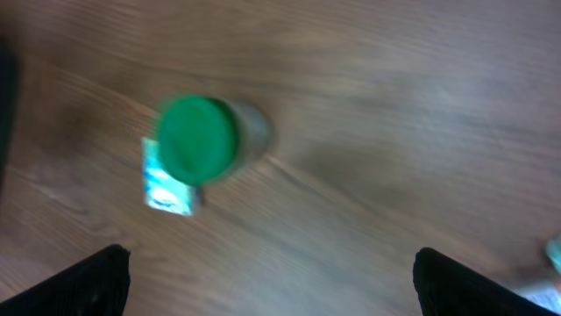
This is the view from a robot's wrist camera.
up/down move to align with the green-lidded jar seen at (213, 130) (tool frame): Up by 0.6 centimeters
the green-lidded jar seen at (213, 130) lateral position vs fingertips: Left by 4.5 centimeters
tool tip to the teal packet: 21.6 centimeters
